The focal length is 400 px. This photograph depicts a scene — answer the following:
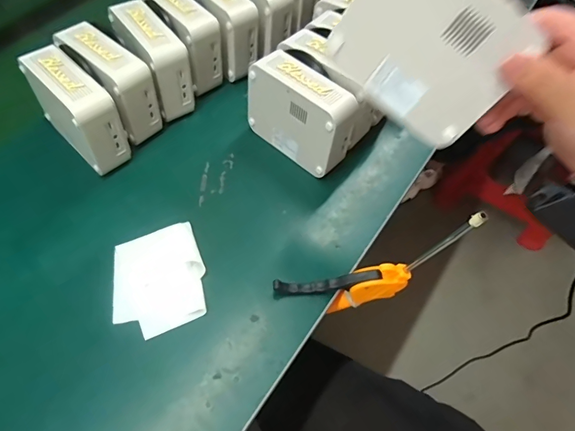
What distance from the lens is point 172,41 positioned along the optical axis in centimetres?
46.5

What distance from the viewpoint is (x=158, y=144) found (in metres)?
0.50

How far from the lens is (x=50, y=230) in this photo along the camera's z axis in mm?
423

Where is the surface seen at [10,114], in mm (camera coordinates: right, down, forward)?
(-619, -224, 876)

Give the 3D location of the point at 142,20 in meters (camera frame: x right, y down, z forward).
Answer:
(-0.171, -0.227, 0.478)

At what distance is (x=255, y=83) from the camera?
467 millimetres

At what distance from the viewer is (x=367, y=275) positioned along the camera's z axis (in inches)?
15.32

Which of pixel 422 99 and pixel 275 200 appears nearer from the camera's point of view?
pixel 422 99

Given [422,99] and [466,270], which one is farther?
[466,270]

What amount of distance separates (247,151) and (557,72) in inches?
12.60

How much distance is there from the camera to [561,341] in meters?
1.19

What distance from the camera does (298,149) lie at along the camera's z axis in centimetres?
48.6

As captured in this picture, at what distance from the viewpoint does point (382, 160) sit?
0.52 meters

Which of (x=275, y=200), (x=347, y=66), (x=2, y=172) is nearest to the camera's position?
(x=347, y=66)

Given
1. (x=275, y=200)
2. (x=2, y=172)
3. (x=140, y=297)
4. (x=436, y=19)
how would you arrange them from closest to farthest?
(x=436, y=19), (x=140, y=297), (x=275, y=200), (x=2, y=172)

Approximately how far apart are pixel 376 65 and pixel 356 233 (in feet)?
0.63

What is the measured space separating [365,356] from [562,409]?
0.67 metres

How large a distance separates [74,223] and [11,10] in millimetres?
592

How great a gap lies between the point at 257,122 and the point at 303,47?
10.1 cm

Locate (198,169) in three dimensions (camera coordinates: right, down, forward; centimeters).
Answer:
(-10.9, -5.5, 48.6)

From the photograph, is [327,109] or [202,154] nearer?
[327,109]

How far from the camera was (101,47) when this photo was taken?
444 millimetres

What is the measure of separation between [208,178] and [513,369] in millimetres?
1224
